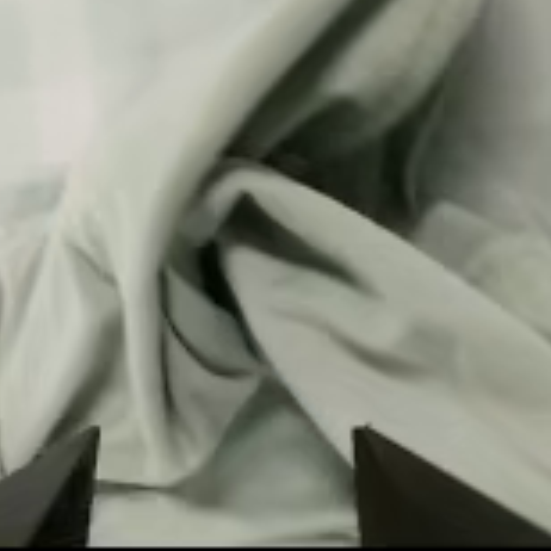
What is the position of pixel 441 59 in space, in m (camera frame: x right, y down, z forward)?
(0.045, -0.059, 0.228)

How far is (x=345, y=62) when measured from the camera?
9.13 inches

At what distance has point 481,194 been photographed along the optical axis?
0.226m

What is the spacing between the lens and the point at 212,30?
280 mm

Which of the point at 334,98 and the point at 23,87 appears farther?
the point at 23,87

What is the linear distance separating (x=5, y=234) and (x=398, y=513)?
0.856 ft

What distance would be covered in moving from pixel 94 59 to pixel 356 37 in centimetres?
13.1

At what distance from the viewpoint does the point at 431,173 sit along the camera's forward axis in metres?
0.236

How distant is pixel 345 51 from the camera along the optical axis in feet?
0.759

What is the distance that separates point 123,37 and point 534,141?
6.51 inches

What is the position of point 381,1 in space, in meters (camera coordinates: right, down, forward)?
(0.028, -0.074, 0.226)

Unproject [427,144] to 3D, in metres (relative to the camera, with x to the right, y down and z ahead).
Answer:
(0.043, -0.037, 0.236)

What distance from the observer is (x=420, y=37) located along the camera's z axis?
22.7cm

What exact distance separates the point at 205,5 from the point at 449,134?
0.103 meters

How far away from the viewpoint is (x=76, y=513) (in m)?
0.170

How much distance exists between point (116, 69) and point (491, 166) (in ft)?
0.517

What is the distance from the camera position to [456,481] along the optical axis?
0.164 meters

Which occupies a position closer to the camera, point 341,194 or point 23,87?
point 341,194

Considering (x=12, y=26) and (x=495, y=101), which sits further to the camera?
(x=12, y=26)

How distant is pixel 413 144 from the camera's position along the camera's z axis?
0.237 metres

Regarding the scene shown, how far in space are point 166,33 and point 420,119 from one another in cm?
10.8
